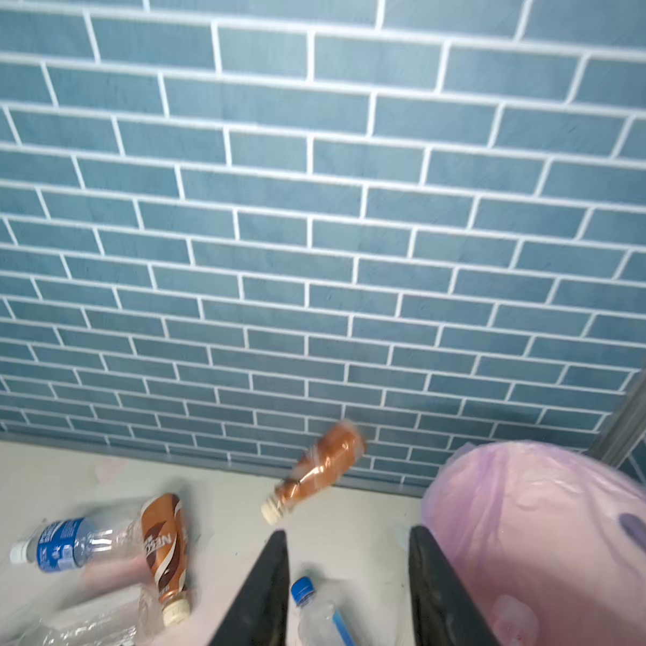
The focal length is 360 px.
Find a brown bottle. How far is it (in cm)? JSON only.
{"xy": [330, 458], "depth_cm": 61.3}
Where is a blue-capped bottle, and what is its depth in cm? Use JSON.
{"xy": [322, 624], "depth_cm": 51.5}
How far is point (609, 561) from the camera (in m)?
0.397
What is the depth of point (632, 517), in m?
0.371
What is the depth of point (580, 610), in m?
0.436
